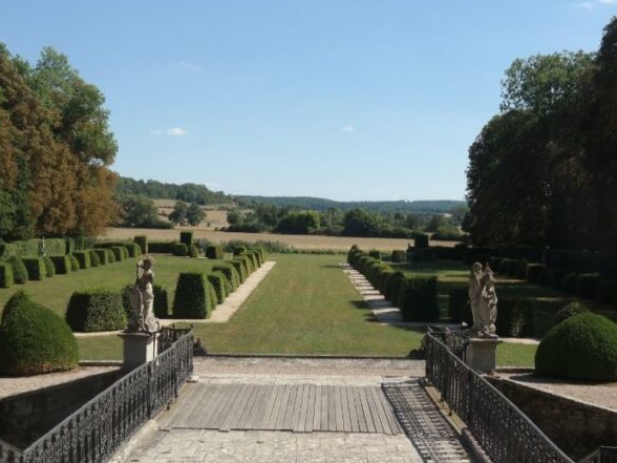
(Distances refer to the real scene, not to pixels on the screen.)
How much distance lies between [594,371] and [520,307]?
7262 mm

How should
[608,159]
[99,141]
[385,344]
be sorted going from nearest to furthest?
[385,344] < [608,159] < [99,141]

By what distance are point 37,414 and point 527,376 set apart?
9756mm

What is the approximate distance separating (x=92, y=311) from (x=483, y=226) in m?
36.0

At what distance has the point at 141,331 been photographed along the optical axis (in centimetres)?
1600

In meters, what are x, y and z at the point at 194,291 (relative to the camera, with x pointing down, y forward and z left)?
(1.85, 27.89, 3.53)

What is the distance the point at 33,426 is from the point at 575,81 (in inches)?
1772

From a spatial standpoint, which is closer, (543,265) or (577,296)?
(577,296)

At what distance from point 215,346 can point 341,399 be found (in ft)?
23.6

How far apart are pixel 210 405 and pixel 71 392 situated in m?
2.60

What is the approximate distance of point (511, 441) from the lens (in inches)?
399

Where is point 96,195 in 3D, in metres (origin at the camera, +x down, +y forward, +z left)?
(-2.52, 63.54, 15.01)

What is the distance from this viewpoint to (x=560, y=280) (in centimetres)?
4273

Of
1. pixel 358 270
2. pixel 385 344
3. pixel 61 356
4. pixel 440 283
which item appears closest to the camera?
pixel 61 356

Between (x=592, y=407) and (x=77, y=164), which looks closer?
(x=592, y=407)

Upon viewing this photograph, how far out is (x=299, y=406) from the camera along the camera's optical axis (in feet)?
48.5

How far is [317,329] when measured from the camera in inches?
1027

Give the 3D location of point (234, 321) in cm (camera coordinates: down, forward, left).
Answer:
(275, 2750, 226)

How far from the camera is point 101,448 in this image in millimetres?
10372

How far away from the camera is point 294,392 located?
16108mm

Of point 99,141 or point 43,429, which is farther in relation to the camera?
point 99,141

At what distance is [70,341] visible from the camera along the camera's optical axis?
18.2 metres

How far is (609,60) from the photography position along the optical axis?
36.9 meters
